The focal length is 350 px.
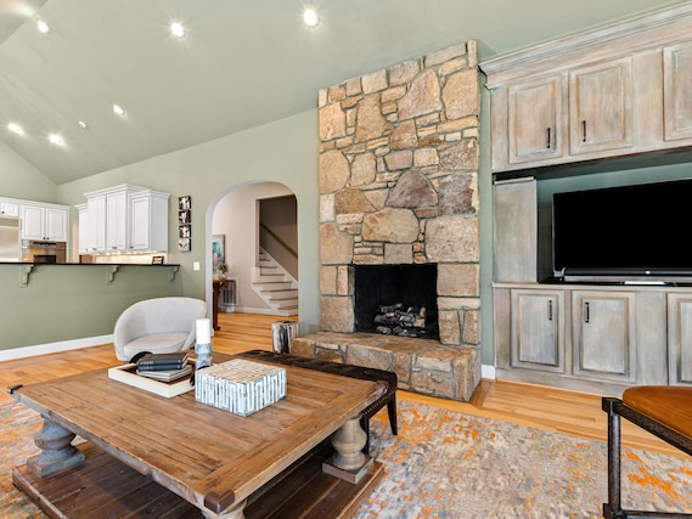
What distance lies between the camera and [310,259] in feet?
13.6

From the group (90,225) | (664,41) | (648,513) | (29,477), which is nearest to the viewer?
(648,513)

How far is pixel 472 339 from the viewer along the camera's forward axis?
3012mm

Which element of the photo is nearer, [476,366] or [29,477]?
[29,477]

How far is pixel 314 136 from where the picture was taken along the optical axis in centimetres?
408

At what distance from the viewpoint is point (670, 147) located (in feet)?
8.38

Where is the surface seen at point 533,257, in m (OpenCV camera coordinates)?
(1.65, -0.02, 3.08)

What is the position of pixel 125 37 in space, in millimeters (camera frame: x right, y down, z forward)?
(-2379, -2405, 3732)

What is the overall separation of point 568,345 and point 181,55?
4.77 metres

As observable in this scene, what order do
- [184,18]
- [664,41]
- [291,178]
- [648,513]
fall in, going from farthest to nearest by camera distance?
[291,178] → [184,18] → [664,41] → [648,513]

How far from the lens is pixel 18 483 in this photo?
1.59m

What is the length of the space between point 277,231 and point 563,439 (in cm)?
771

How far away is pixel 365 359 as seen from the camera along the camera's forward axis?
309cm

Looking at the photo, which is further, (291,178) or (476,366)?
(291,178)

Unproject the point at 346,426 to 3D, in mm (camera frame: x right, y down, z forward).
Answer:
(0, 756, 1580)

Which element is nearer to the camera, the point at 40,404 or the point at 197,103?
the point at 40,404

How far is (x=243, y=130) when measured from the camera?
15.4 ft

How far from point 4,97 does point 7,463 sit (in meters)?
6.35

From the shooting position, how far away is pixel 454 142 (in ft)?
10.2

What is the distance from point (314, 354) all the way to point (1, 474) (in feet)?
7.20

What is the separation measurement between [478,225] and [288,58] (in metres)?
2.55

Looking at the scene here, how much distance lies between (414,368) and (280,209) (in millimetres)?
6855

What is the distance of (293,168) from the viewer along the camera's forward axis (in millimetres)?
4242
